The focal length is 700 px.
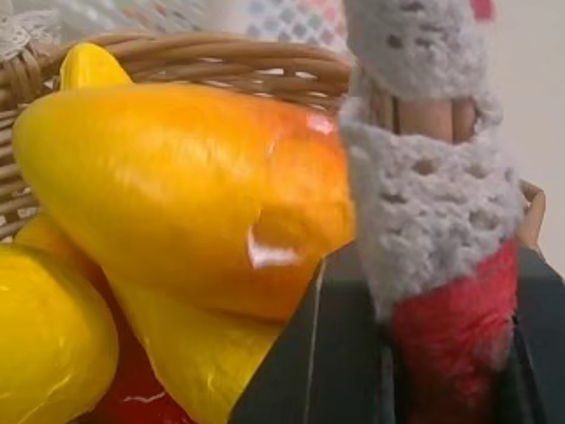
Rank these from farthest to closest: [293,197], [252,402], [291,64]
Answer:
[291,64] → [293,197] → [252,402]

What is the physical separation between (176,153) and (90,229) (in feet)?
0.090

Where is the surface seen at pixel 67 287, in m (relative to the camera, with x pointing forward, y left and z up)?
(0.172, 0.050, -0.018)

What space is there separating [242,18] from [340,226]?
194mm

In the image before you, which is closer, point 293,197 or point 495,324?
point 495,324

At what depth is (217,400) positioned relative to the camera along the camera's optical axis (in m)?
0.143

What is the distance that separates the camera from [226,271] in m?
0.148

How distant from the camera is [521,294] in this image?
69 millimetres

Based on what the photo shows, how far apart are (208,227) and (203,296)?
0.054ft

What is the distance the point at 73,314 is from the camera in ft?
0.559

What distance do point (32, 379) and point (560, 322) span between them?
12.9 cm

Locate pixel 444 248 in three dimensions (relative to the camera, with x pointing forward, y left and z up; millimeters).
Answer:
(61, -15, -3)

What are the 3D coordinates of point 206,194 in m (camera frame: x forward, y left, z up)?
(0.145, 0.015, 0.004)

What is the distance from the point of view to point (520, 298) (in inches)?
2.69

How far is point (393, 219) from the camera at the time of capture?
6.2cm

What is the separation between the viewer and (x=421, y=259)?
6.1cm

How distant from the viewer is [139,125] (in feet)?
0.499

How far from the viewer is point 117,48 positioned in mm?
248

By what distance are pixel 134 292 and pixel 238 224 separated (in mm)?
36

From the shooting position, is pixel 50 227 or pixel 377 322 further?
pixel 50 227

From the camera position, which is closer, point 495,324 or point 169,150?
point 495,324

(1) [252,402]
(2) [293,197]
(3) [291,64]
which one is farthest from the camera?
(3) [291,64]

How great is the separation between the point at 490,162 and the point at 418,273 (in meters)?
0.012
